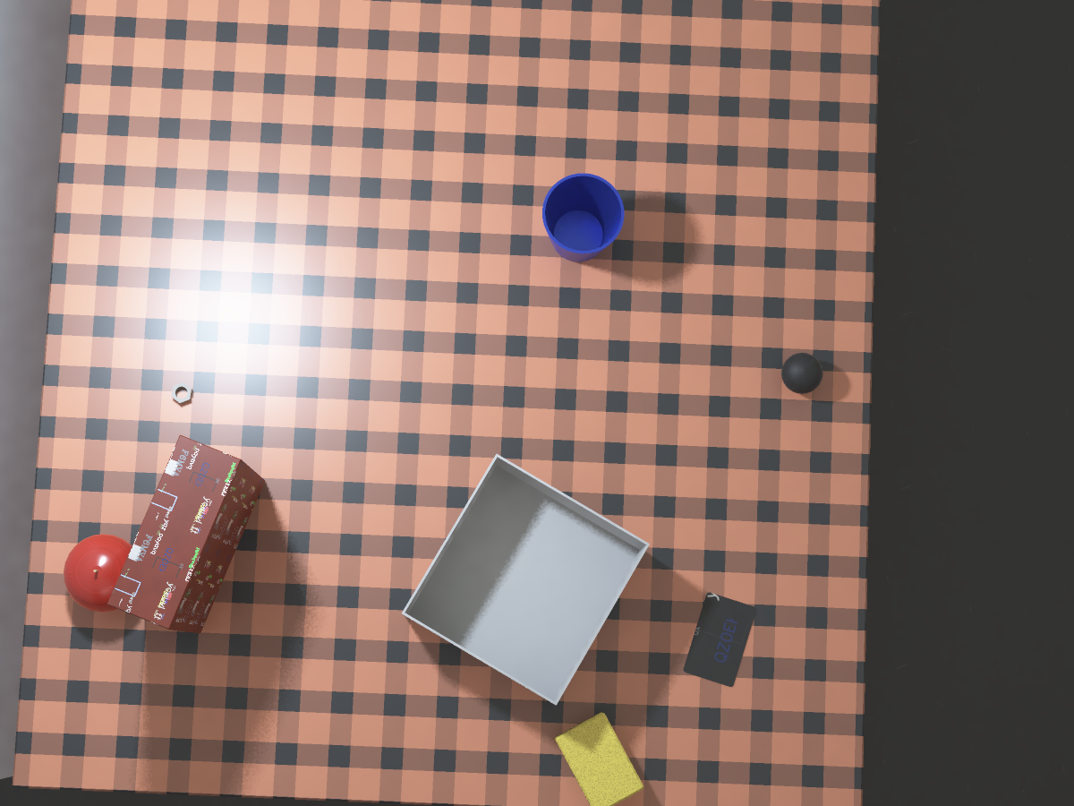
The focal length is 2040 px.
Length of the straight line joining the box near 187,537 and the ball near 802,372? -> 0.65 m
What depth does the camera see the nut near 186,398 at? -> 2.10 m
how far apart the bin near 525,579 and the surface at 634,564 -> 0.13 m
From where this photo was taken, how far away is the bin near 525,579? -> 2.09 m
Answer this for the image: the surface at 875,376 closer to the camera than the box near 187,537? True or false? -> false
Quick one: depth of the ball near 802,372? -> 2.09 m
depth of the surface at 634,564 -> 2.03 m
